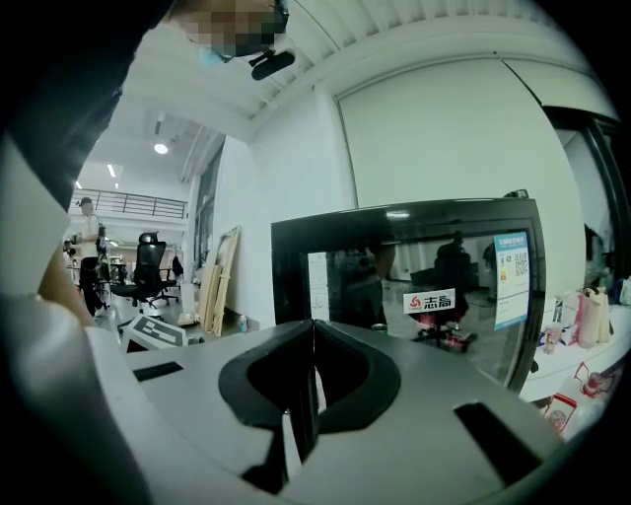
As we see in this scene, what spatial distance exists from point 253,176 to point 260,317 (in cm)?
149.0

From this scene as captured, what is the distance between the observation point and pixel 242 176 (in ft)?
5.512

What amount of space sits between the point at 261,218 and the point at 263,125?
1.274 meters

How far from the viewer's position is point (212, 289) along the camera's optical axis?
4.765 feet

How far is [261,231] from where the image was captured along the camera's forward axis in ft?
4.364

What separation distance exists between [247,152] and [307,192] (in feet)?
4.423

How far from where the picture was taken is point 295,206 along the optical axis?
1102 mm

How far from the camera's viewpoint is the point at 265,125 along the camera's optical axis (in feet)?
4.792

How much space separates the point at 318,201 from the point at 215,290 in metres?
1.487

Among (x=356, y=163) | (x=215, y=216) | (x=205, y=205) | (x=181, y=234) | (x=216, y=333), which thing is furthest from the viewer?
(x=181, y=234)

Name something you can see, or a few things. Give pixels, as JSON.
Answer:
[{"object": "office chair", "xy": [142, 271]}, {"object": "fridge", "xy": [433, 286]}]

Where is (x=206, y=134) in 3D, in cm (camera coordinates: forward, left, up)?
(318.8, 330.2, 347.9)

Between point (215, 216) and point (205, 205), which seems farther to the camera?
point (205, 205)

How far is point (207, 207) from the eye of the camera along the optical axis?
3571 mm

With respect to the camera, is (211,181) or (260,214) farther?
(211,181)

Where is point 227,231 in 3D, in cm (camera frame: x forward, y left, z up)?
(180.5, 118.6, 25.0)

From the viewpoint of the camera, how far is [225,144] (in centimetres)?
233.4

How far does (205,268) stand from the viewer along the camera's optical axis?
1.852 meters
